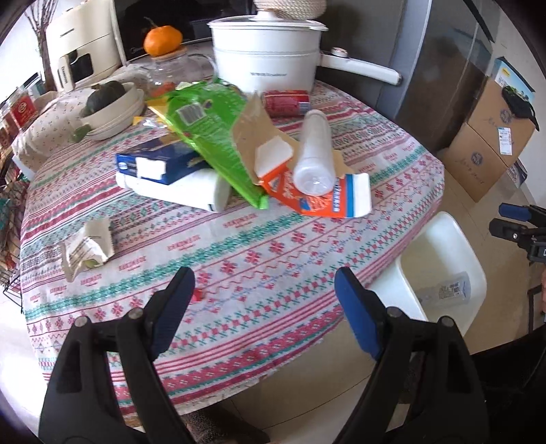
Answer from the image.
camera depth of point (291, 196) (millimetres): 247
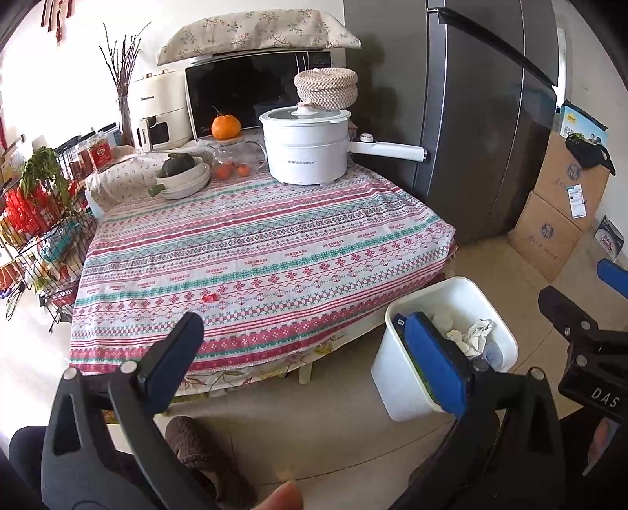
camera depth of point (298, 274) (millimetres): 383
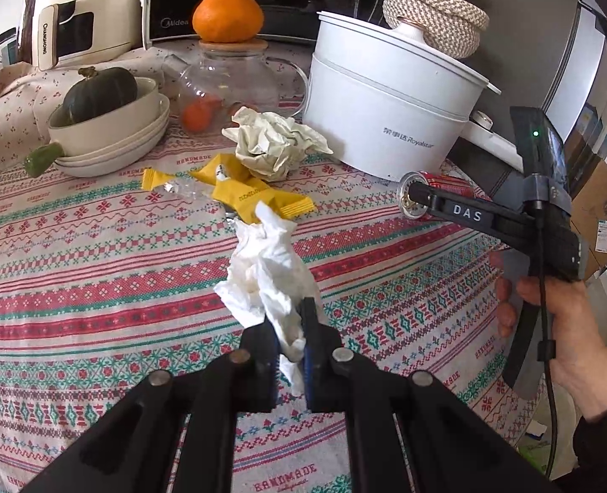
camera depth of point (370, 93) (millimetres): 217
